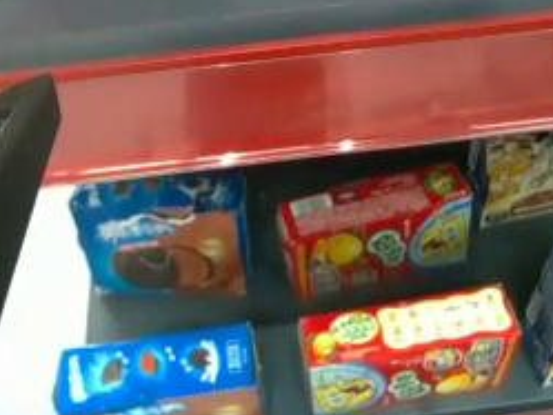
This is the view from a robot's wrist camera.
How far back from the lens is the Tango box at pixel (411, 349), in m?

The Tango box at pixel (411, 349) sits about 0.492 m away.

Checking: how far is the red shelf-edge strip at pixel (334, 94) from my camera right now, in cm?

Depth: 23.7 cm.

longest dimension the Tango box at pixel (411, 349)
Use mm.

I'd say 144 mm.

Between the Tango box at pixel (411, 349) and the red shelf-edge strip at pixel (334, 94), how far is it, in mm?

It comes to 306 mm.

